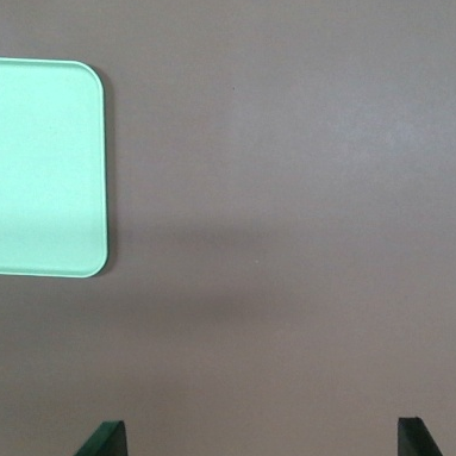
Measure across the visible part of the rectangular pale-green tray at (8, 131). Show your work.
Actual size ≈ 26.7 cm
Edges: (8, 58), (8, 273)
Apparent size = 273 − 58 = 215 px
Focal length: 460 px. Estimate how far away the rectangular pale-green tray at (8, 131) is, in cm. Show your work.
Depth = focal length × actual size / apparent size = 460 × 26.7 / 215 = 57.1 cm
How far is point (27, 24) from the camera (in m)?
0.544
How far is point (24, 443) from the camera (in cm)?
65.1
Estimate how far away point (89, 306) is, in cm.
61.0
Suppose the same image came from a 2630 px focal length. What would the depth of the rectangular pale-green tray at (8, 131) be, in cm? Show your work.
Depth = focal length × actual size / apparent size = 2630 × 26.7 / 215 = 326.6 cm
